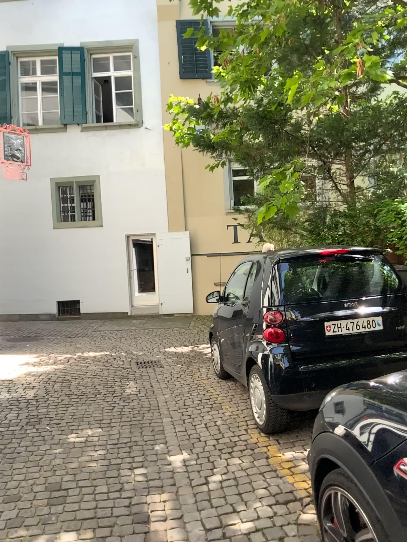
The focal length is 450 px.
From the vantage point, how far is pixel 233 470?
313 cm

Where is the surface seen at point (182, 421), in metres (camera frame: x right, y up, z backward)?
(-0.20, -1.41, -4.20)

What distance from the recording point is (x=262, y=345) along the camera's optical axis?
148 inches

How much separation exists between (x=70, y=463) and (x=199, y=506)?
115 centimetres

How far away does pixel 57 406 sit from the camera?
184 inches

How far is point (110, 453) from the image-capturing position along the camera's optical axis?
139 inches

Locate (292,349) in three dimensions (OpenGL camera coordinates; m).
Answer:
(0.69, -0.63, -3.55)

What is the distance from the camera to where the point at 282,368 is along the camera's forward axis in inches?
138

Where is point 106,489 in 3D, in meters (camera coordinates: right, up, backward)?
(-0.64, -1.44, -2.95)

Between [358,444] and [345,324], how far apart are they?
2.08 metres

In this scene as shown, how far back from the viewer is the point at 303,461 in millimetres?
3170

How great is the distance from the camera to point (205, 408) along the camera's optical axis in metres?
4.51

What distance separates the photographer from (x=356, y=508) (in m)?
1.67

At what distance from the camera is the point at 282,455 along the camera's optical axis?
3.31m
